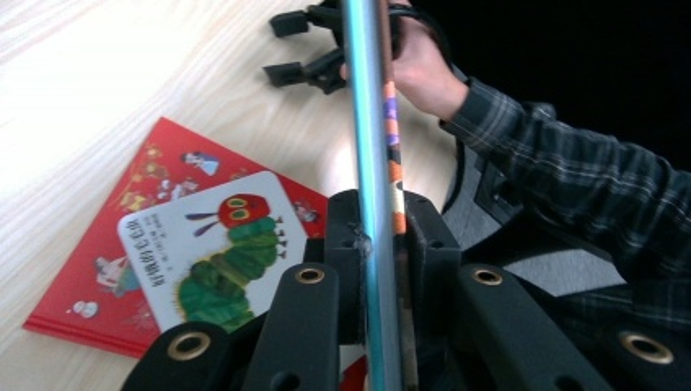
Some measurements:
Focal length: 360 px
Looking at this photo, would you say the spot at pixel (243, 82) is nearer to the camera than the smaller white caterpillar book at (212, 253)? (Y/N)
N

For this image, determine the depth of the red book at (96, 245). In millimetres, please.
246 millimetres

How far off is the spot at pixel (136, 57) from whoever took this picture, in millimetres?
317 millimetres

From this vantage point, how far off is the spot at pixel (616, 184), in millimetres?
362 millimetres

How far off is the spot at pixel (131, 284) from whoever took this picture, in millimetres?
248 millimetres

Which is closest to the camera between the spot at pixel (434, 253) and the spot at pixel (448, 92)?
The spot at pixel (434, 253)

